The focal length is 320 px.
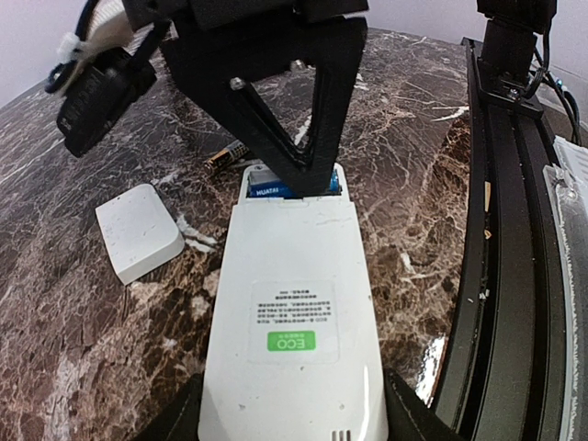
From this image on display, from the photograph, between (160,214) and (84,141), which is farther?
(160,214)

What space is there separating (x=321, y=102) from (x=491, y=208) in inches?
4.71

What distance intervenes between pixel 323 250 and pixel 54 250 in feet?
0.493

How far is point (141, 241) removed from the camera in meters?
0.135

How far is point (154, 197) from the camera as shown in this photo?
155mm

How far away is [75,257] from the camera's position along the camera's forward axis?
0.143 metres

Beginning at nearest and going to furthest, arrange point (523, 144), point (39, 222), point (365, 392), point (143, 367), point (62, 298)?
1. point (365, 392)
2. point (143, 367)
3. point (62, 298)
4. point (39, 222)
5. point (523, 144)

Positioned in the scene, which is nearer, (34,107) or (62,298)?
(62,298)

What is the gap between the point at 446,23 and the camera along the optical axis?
0.435 metres

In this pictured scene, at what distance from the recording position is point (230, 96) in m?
0.101

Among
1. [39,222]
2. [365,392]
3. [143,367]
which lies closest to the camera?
[365,392]

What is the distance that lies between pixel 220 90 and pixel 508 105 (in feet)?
0.897

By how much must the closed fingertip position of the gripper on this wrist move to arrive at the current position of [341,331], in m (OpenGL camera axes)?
(0.015, 0.020, -0.001)

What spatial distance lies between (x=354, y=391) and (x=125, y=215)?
5.22 inches

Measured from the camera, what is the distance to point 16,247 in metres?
0.150

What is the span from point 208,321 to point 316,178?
74mm

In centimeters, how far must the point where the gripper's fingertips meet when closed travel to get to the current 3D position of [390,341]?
4.1

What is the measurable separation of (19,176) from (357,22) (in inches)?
11.35

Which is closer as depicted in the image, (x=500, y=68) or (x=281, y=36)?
(x=281, y=36)

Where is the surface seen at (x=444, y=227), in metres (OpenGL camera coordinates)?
(0.079, -0.003, -0.144)

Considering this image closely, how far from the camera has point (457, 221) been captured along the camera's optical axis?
145 mm

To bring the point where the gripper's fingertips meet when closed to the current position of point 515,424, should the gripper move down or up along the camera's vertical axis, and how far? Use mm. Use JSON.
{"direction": "down", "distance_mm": 20}

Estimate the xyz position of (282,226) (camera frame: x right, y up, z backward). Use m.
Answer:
(-0.002, -0.002, -0.127)

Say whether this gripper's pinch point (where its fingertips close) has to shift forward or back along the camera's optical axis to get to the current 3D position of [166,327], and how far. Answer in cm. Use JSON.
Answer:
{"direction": "forward", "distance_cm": 2.4}

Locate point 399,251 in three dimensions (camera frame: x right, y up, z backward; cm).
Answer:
(5.1, -1.3, -13.6)

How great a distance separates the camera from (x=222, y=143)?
8.07 inches

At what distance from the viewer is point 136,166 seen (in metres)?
0.195
